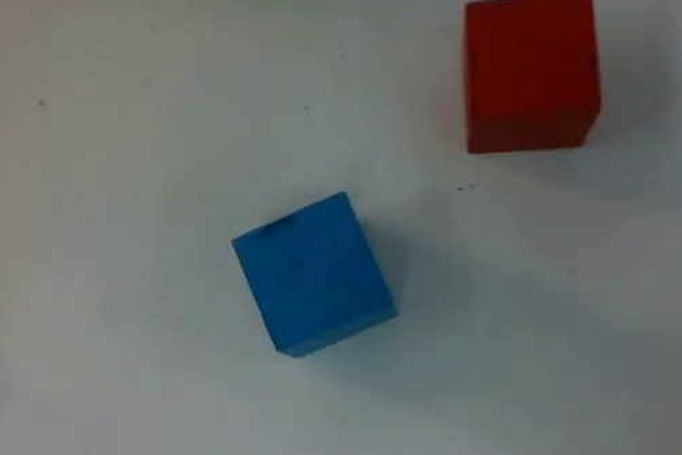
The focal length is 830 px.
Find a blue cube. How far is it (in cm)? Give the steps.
Location: (312, 272)
Edges: (256, 303), (371, 252)
Span in the image = √((371 - 256)² + (303 - 252)²) = 126 px
Actual span ≈ 5.0 cm
Distance = focal length × actual span / span in the image = 830 × 5.0 / 126 = 32.9 cm
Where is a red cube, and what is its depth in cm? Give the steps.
Location: (532, 69)
Edges: (464, 75), (598, 68)
Span in the image = √((598 - 464)² + (75 - 68)²) = 134 px
Actual span ≈ 5.1 cm
Distance = focal length × actual span / span in the image = 830 × 5.1 / 134 = 31.6 cm
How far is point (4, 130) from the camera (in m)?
0.411
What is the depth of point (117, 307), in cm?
39.0
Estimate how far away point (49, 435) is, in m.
0.385
